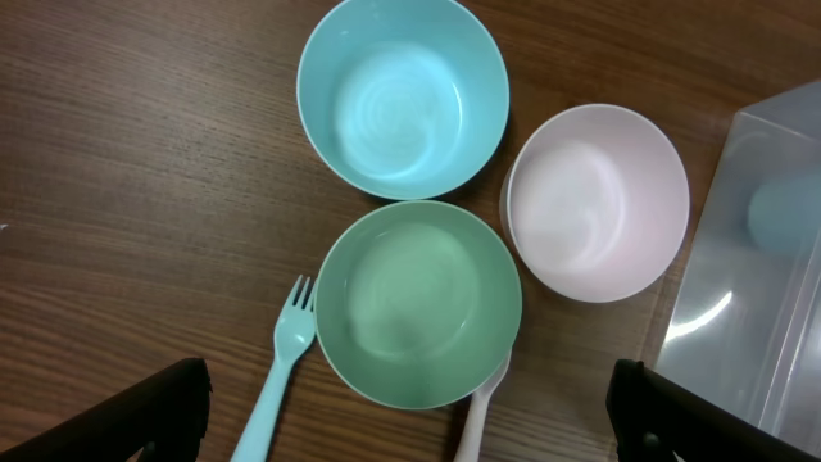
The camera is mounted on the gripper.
Input: teleop check: sideways distance from claw to the white bowl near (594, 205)? [centimetres]
Output: 13.1 right
Input: What forward advance puts the fingertips level with the white bowl? [centimetres]
Output: 20.3
